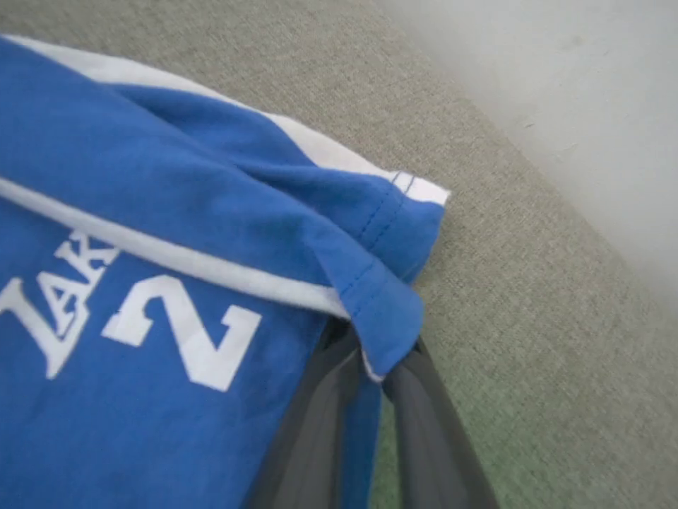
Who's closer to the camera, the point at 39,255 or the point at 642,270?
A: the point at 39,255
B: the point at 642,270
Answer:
A
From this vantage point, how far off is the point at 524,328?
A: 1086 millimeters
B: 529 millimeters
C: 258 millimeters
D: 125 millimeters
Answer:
D
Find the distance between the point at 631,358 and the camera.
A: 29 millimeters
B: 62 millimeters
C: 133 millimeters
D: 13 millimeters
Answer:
C
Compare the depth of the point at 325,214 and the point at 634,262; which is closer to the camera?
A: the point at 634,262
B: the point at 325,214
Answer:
B
